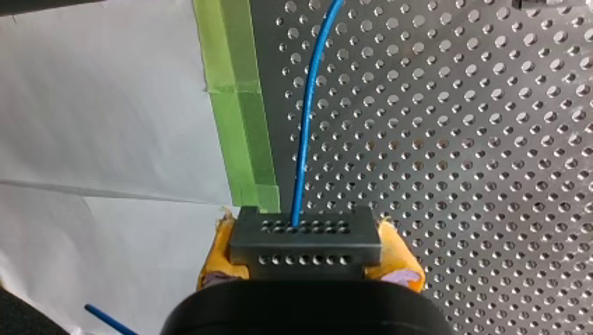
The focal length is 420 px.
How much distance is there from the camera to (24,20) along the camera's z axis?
1.307ft

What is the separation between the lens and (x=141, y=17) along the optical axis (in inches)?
14.64

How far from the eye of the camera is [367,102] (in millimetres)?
362

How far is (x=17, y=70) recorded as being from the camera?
1.406 feet

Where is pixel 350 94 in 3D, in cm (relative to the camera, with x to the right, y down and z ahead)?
(4.4, -7.3, 35.9)

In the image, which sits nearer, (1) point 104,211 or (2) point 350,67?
(2) point 350,67

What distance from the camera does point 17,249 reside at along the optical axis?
551 mm

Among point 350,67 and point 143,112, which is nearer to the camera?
point 350,67

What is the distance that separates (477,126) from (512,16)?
0.086m

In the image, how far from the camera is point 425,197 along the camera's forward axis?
15.22 inches

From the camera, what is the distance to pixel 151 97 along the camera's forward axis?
404 millimetres

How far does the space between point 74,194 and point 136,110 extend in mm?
147

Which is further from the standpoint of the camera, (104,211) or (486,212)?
(104,211)

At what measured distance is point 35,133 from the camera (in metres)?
0.464

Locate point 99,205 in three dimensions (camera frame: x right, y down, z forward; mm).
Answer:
(-226, 30, 482)

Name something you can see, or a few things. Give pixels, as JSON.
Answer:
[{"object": "cable", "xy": [308, 126]}, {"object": "grey connector", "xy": [305, 236]}]

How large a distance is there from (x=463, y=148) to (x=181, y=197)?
0.929 feet

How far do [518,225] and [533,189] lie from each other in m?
0.037
